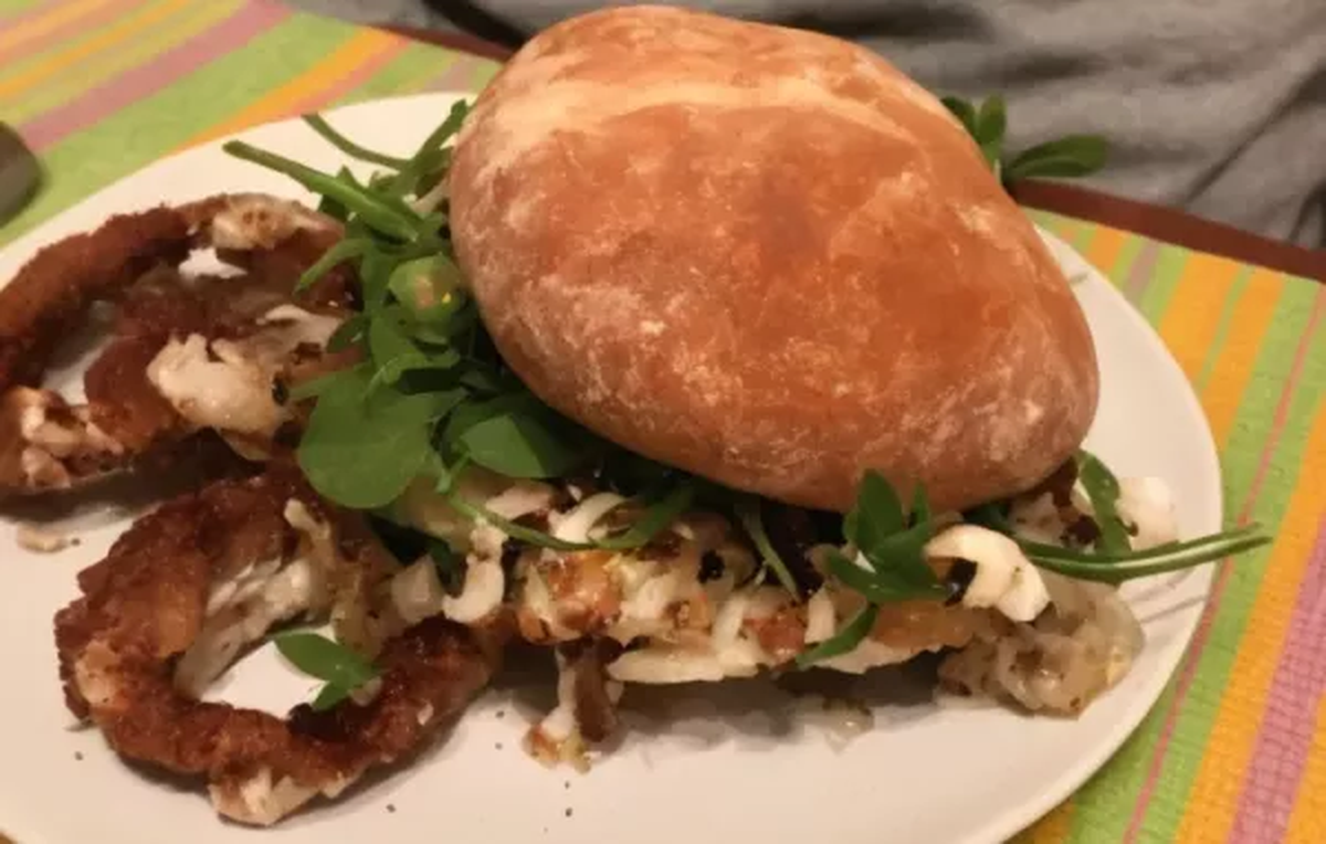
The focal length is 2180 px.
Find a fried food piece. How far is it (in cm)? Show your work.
Position in the image: (228, 610)
Edge pixels: (82, 593), (449, 721)
Size in pixels = sqrt((449 - 82)**2 + (721 - 593)**2) = 389 px
Physical size ~ 6.5 cm
Distance from the camera = focal length * physical size / size in pixels = 2180 * 6.5 / 389 = 36.4 cm
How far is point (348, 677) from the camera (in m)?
0.362
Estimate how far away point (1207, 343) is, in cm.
46.7
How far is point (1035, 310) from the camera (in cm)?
37.2
